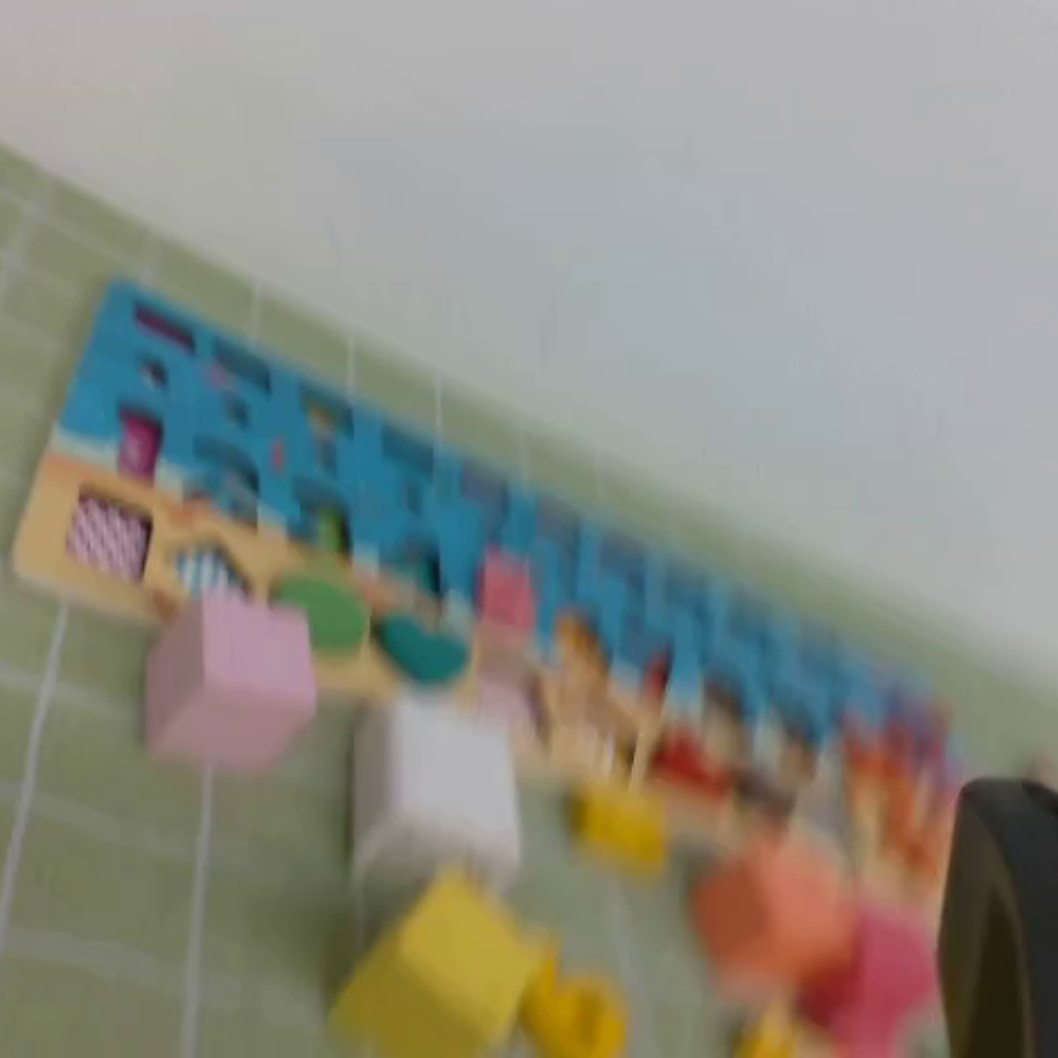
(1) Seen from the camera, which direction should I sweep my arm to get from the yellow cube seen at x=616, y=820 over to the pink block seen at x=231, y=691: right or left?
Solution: left
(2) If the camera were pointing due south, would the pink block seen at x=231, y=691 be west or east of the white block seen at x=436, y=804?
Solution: east
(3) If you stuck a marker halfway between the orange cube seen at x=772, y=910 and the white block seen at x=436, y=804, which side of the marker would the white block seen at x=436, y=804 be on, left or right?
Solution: left
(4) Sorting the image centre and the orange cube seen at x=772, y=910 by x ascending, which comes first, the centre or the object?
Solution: the centre
